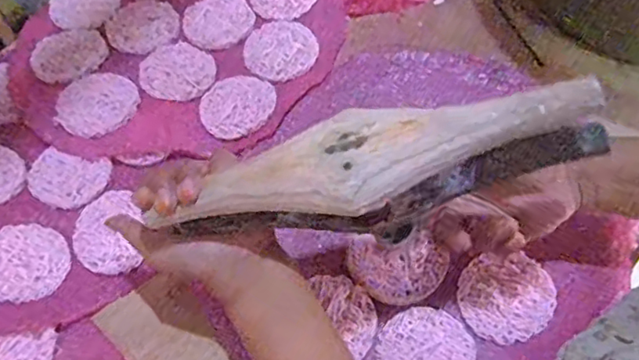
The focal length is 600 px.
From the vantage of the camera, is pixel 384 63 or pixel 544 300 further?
pixel 384 63

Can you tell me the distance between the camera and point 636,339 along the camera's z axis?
0.39 meters

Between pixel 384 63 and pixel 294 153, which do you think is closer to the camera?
pixel 294 153

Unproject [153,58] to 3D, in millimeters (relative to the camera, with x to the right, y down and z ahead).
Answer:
(-176, -129, 642)

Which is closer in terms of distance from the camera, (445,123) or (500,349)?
(445,123)

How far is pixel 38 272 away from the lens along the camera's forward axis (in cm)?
52.0

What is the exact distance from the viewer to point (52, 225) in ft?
1.80

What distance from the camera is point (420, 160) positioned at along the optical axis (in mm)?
354

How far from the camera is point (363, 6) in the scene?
2.174ft

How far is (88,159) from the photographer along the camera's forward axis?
1.919ft

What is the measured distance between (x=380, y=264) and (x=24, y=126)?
0.38 m

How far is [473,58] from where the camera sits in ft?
2.03

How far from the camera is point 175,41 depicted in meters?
0.66

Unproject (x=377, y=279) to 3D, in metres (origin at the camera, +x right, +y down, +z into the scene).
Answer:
(0.048, 0.082, 0.502)

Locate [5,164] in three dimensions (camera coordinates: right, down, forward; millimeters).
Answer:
(-303, -15, 584)

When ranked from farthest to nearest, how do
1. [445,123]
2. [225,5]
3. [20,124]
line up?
[225,5], [20,124], [445,123]

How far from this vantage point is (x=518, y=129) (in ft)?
1.13

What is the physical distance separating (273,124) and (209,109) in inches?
2.66

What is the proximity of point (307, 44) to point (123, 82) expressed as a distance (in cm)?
19.5

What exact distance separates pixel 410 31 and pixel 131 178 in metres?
0.33

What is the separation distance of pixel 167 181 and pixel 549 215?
0.909ft

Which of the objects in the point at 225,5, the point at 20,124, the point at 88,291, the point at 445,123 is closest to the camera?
the point at 445,123

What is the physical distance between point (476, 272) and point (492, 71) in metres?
0.22
